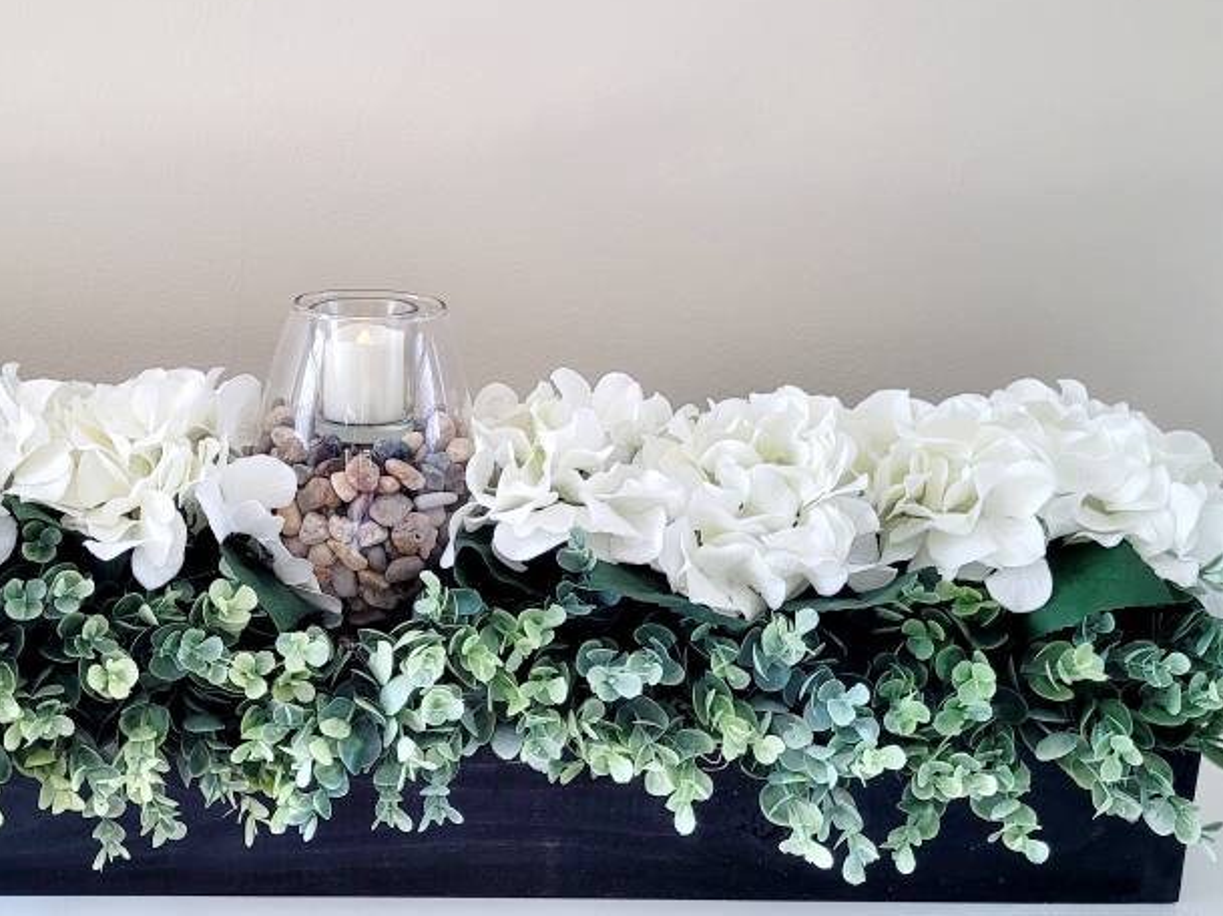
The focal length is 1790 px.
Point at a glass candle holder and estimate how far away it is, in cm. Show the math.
Position in the image: (370, 440)
Edge pixels: (362, 290), (374, 619)
Apparent size = √((374 - 362)² + (619 - 290)²) = 329 px
Real size ≈ 15.2 cm
Depth = focal length · real size / apparent size = 1790 · 15.2 / 329 = 82.7 cm
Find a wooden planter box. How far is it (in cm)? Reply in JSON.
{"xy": [346, 848], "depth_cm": 82.3}
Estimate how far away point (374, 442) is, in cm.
82.6
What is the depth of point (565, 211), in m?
1.01
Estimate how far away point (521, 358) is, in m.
1.03
